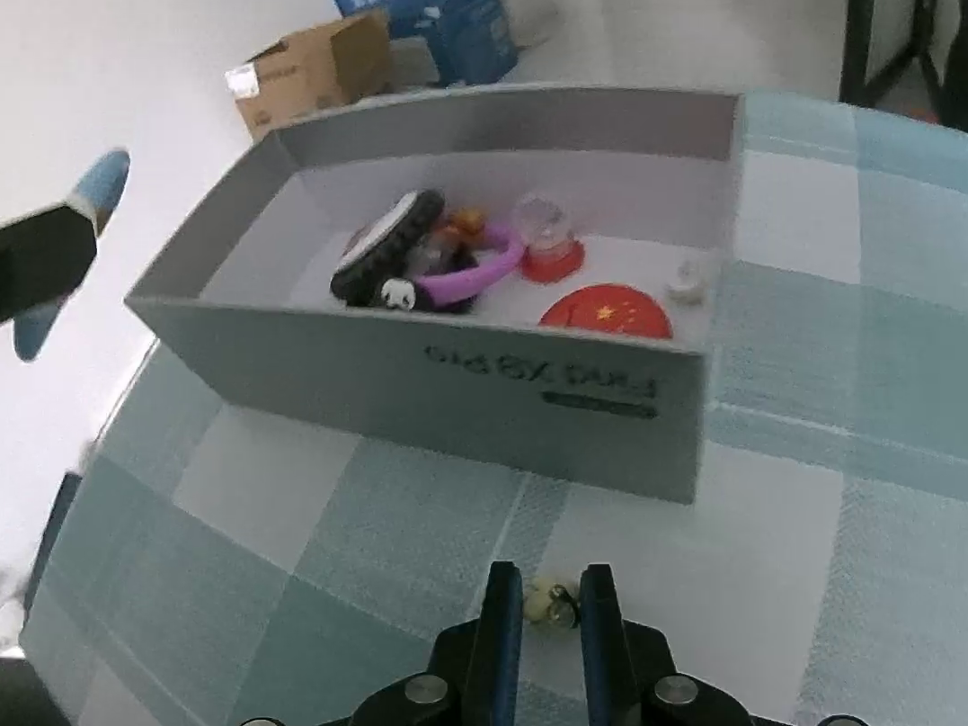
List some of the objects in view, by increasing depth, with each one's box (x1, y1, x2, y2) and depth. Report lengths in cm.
small white object: [522, 578, 577, 630]; 12.7 cm
gray cardboard box: [128, 86, 741, 501]; 16.2 cm
small white object: [667, 256, 710, 305]; 16.2 cm
red round badge: [539, 283, 672, 339]; 16.5 cm
small orange toy: [442, 207, 486, 244]; 18.7 cm
brown cardboard box: [226, 11, 392, 139]; 69.8 cm
small white object: [226, 63, 260, 99]; 71.6 cm

